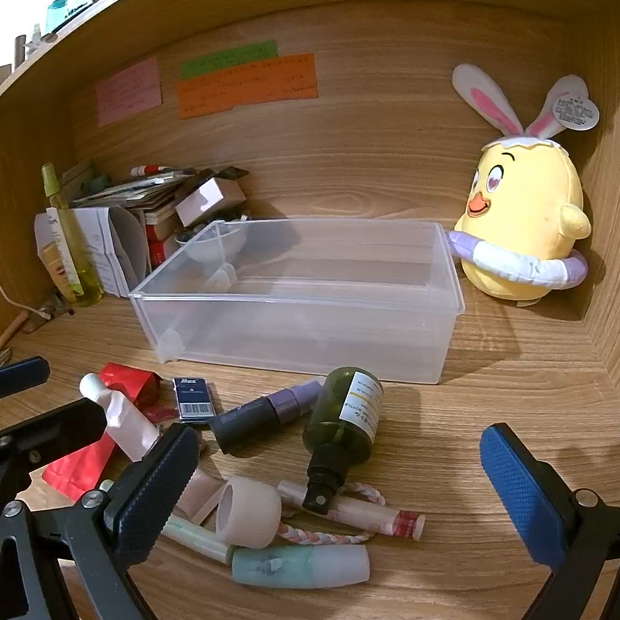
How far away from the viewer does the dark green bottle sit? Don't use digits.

eighteen centimetres

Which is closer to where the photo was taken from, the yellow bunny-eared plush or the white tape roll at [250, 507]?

the white tape roll

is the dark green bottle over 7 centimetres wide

no

